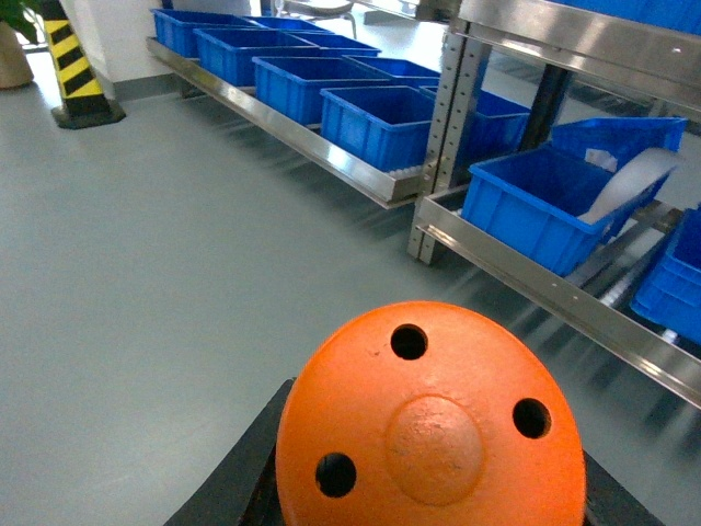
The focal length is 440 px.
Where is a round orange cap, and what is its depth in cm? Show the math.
Position in the image: (431, 433)
Opposite edges: (283, 413), (571, 413)
Size in pixels = 571 - 283 = 288 px
Physical size ≈ 4.6 cm
Depth = focal length * physical size / size in pixels = 440 * 4.6 / 288 = 7.0 cm
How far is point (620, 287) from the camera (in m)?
1.164
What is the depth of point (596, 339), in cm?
107.6
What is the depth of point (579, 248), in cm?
105.9
